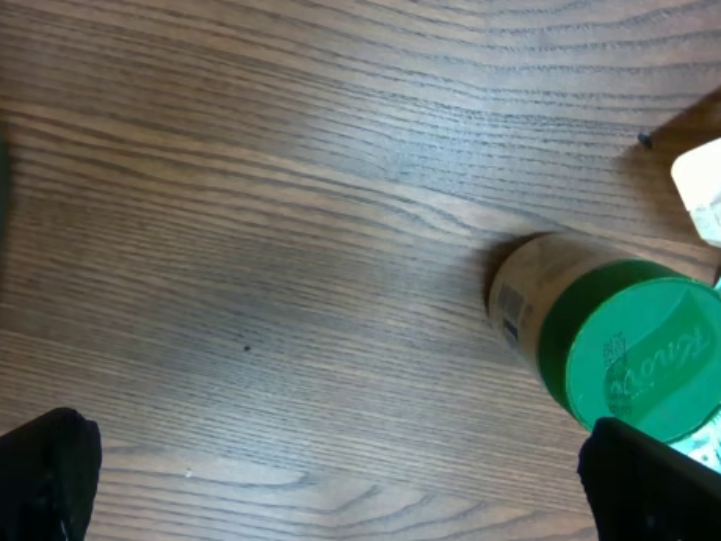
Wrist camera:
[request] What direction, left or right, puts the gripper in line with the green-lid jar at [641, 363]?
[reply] It's right for the green-lid jar at [641, 363].
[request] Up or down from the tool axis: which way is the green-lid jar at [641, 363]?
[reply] Shift down.
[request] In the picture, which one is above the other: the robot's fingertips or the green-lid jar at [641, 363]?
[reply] The green-lid jar at [641, 363] appears above the robot's fingertips in the picture.
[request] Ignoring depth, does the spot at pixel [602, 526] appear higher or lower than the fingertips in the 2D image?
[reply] The spot at pixel [602, 526] is lower in the 2D image.
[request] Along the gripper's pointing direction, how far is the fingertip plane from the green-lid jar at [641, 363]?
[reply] About 0.073 m.
